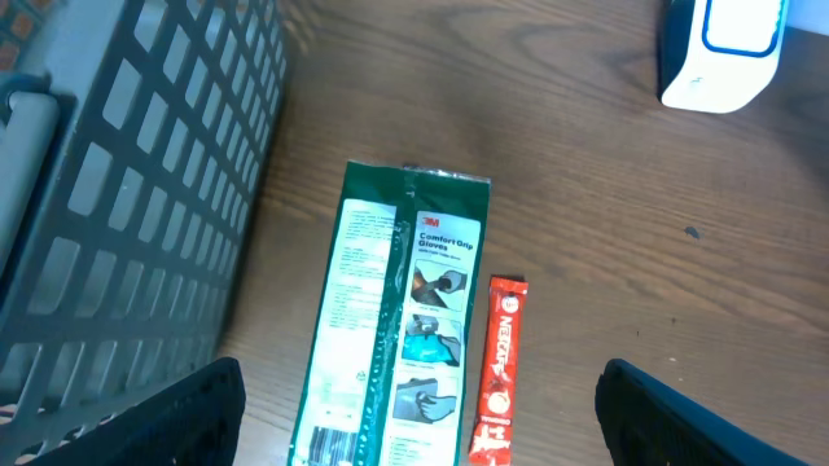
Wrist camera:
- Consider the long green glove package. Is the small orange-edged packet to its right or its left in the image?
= right
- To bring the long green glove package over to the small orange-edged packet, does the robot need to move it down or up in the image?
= up
